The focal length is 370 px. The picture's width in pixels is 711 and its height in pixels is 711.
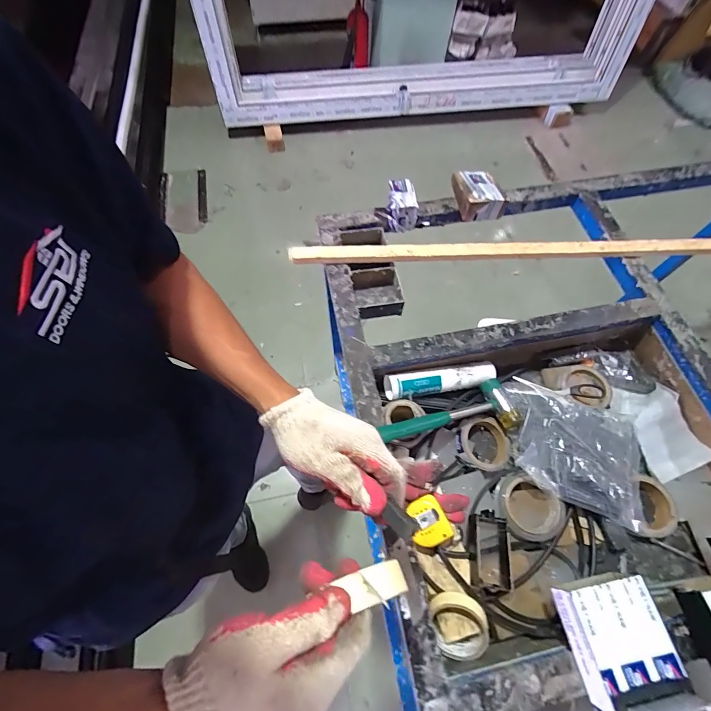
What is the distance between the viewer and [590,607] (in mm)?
454

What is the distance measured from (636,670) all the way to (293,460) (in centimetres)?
48.1

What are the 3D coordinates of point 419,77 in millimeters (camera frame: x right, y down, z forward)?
(371, -1610, 2114)

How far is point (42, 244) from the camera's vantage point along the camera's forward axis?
0.679 ft

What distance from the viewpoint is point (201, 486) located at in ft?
1.37

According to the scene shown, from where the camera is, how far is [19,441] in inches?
7.84

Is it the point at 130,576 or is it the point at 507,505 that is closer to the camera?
the point at 130,576

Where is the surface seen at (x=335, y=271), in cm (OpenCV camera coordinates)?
(-4.1, -16.9, 73.6)

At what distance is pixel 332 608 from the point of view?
10.10 inches

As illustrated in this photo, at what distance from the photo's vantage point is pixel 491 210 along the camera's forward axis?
30.67 inches

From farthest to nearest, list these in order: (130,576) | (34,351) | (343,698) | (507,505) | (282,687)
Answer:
1. (343,698)
2. (507,505)
3. (130,576)
4. (282,687)
5. (34,351)

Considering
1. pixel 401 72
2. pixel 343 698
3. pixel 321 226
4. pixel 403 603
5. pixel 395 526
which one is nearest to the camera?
pixel 395 526

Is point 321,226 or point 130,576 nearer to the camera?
point 130,576

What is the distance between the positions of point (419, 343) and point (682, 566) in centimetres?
57.9

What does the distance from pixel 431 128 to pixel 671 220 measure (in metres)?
1.57

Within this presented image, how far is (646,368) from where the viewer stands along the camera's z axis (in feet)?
2.54

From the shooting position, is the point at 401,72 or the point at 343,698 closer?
the point at 343,698

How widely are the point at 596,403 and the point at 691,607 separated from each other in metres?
0.33

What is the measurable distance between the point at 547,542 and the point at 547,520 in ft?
0.11

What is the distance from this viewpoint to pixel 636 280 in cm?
75.9

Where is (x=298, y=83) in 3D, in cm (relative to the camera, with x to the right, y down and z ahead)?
(-33.0, -156.6, 210.4)

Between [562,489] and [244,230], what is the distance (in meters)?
1.82

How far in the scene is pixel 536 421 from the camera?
67.3 centimetres
